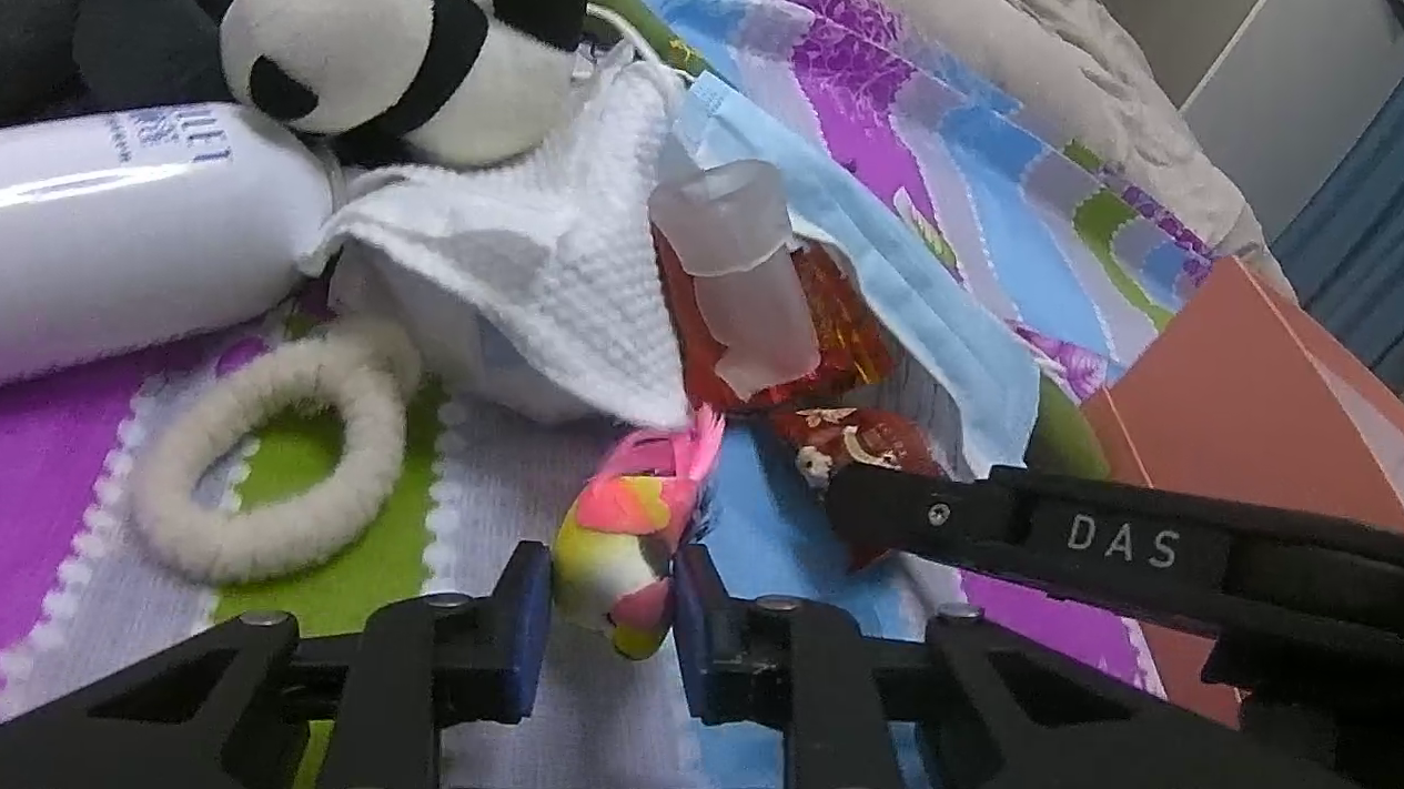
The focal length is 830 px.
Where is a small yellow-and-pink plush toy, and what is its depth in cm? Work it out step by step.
Pixel: (617, 543)
Edges: (571, 506), (687, 539)
Size in the image = √((687 - 571)² + (539 - 506)²) = 121 px
Real size ≈ 2.3 cm
Depth = focal length · real size / size in the image = 830 · 2.3 / 121 = 15.8 cm
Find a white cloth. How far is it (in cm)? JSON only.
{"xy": [513, 272], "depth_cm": 18.1}
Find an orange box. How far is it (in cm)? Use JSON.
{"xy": [1246, 402], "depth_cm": 25.0}
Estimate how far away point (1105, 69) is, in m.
0.781
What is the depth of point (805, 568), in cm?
22.0
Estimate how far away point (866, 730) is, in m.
0.072
